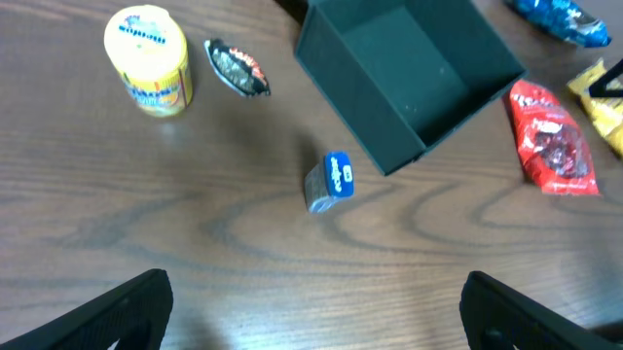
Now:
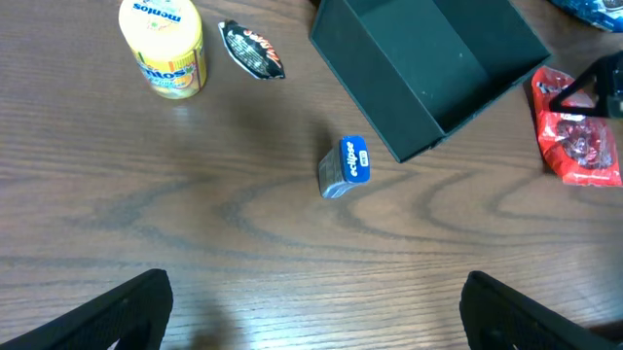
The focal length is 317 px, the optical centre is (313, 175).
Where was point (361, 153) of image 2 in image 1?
[345, 168]
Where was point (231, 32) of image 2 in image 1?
[216, 50]
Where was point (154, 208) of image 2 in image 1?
[140, 226]
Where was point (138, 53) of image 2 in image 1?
[123, 74]
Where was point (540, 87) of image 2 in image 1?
[518, 101]
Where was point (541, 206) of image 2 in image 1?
[523, 215]
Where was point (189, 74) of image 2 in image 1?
[175, 92]
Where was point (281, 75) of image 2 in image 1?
[267, 92]
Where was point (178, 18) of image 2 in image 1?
[163, 40]
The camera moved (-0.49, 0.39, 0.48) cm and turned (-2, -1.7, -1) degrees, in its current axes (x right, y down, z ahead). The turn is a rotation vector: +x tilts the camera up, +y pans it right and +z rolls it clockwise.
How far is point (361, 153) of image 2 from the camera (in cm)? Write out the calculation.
Same point in image 1: (345, 168)
Lens distortion: small
With the camera's turn undone = (345, 168) rotated by (2, 1.7, 1) degrees = (355, 158)
Parallax in x = 355 - 361 = -6 px, too small to triangulate
Depth by eye ≈ 26.0 cm
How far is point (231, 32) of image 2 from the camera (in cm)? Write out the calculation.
Same point in image 1: (216, 50)
Lens distortion: small
With the camera's turn undone = (216, 50) rotated by (2, 1.7, 1) degrees = (227, 37)
Parallax in y = 37 - 32 = 5 px, too small to triangulate
Depth by eye ≈ 32.0 cm
